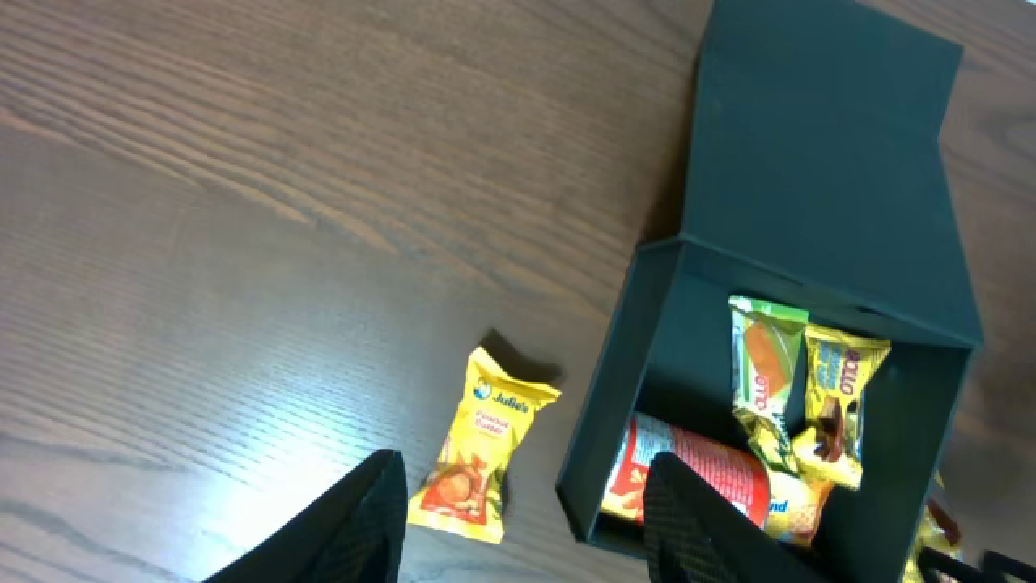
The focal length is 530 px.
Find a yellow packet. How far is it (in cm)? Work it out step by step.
Pixel: (455, 504)
Edges: (451, 531), (513, 380)
Span in pixels = sqrt((513 - 451)**2 + (531 - 380)**2) = 163 px
True span ~ 10.6 cm
Depth = focal length * true span / span in pixels = 530 * 10.6 / 163 = 34.5 cm
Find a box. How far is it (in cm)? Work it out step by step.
Pixel: (818, 227)
Edges: (641, 247), (970, 355)
Span in pixels = sqrt((970 - 641)**2 + (355 - 247)**2) = 346 px
True span ~ 20.8 cm
Depth = focal length * true span / span in pixels = 530 * 20.8 / 346 = 31.9 cm
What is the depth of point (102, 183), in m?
0.343
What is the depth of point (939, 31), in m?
0.406
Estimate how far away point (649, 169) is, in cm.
38.1
